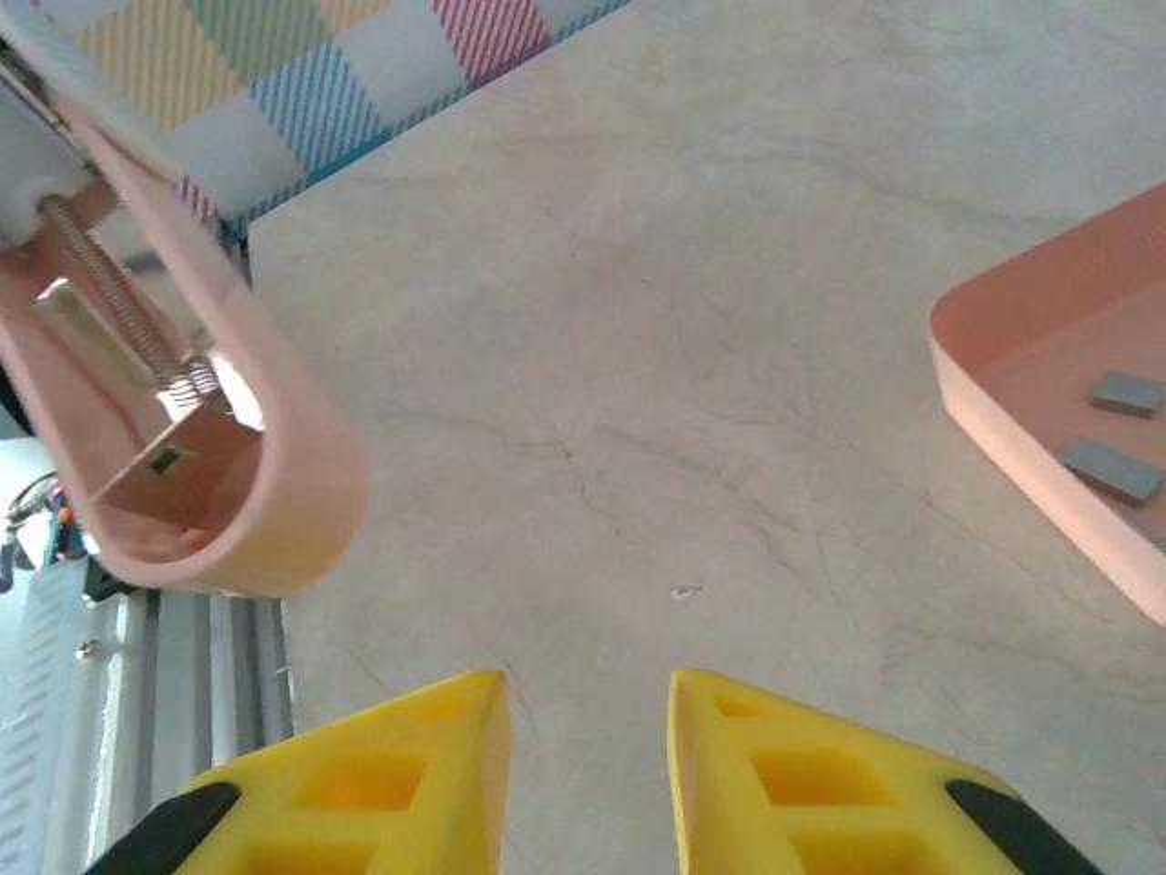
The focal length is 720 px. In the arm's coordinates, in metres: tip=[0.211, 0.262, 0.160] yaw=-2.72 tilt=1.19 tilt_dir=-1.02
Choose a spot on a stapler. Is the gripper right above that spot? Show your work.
Stapler: at (212, 469)
Where the gripper would land: below the image
Gap right in the image ≈ -0.025 m
Gap up in the image ≈ 0.011 m
Image right, in the arm's axes = (cos(yaw), sin(yaw)) = (cos(-2.72), sin(-2.72)) = (-0.912, -0.409)
Image up, in the arm's axes = (-sin(yaw), cos(yaw)) = (0.409, -0.912)
Move = gap right × image right + gap up × image up = -0.025 × (-0.912, -0.409) + 0.011 × (0.409, -0.912) = (0.027, 0.000) m
Target = tip + move = (0.211, 0.262) + (0.027, 0.000) = (0.238, 0.262) m
Length of the move = √(0.027² + 0.000²) = 0.027 m
Lined up (within 0.02 m)? 0.027 ≥ 0.02, so no
